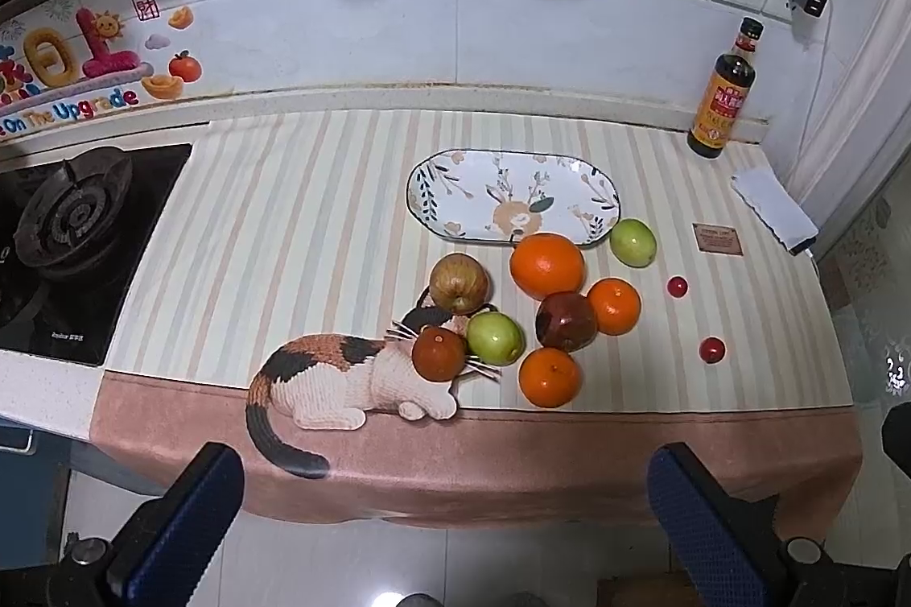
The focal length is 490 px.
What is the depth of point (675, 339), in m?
0.539
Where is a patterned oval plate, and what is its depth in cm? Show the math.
Pixel: (468, 196)
Edges: (405, 192), (619, 201)
Apparent size = √((619 − 405)² + (201 − 192)²) = 214 px
Actual size ≈ 28.1 cm
Distance from the camera = focal length × actual size ÷ apparent size = 490 × 28.1 ÷ 214 = 64.3 cm
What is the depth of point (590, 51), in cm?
63.6
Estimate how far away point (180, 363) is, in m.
0.530
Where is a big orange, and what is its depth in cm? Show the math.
Pixel: (549, 265)
Edges: (511, 273), (582, 256)
Apparent size = √((582 − 511)² + (273 − 256)²) = 73 px
Actual size ≈ 8.2 cm
Distance from the camera = focal length × actual size ÷ apparent size = 490 × 8.2 ÷ 73 = 55.0 cm
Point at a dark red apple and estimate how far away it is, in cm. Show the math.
Pixel: (566, 319)
Edges: (535, 324), (596, 320)
Apparent size = √((596 − 535)² + (324 − 320)²) = 61 px
Actual size ≈ 6.4 cm
Distance from the camera = focal length × actual size ÷ apparent size = 490 × 6.4 ÷ 61 = 51.4 cm
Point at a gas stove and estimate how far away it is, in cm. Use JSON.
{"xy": [39, 272], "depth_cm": 58.0}
